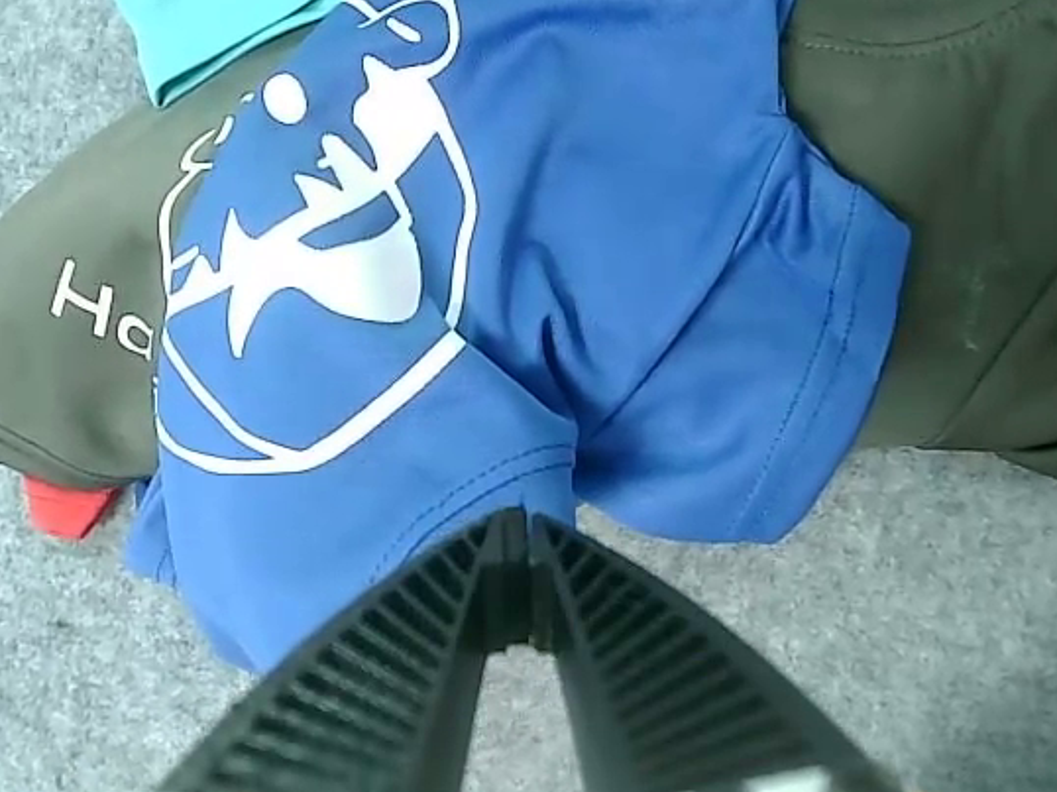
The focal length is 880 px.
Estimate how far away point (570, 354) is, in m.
0.233
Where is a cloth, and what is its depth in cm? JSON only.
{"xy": [981, 91], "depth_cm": 23.8}
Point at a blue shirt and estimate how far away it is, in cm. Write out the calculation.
Location: (517, 248)
Edge pixels: (160, 338), (832, 167)
Size in pixels = sqrt((832 - 160)**2 + (338 - 167)**2) = 693 px
Physical size ~ 18.1 cm
Depth = focal length * physical size / size in pixels = 880 * 18.1 / 693 = 23.0 cm
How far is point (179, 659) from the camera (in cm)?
31.3
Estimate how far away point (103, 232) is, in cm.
25.0
